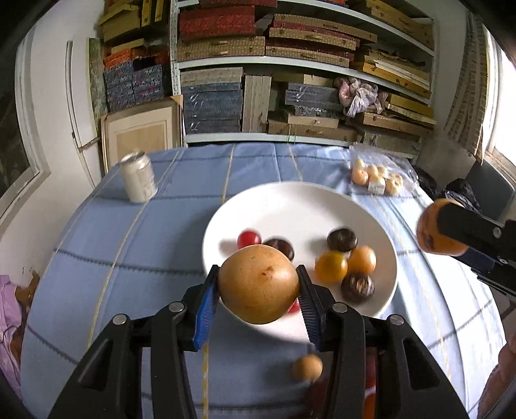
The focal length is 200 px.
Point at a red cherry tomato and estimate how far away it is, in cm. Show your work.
Location: (248, 238)
Edges: (237, 241), (259, 235)
Size in pixels = √((259 - 237)² + (241 - 235)²) = 23 px
Physical size ≈ 2.9 cm
Depth = focal length × physical size / size in pixels = 200 × 2.9 / 23 = 25.2 cm
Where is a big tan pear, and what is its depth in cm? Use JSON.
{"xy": [260, 284], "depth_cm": 9.1}
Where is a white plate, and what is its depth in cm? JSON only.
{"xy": [290, 200], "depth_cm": 32.7}
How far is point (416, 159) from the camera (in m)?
1.25
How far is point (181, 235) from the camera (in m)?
0.28
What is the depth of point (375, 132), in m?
1.09
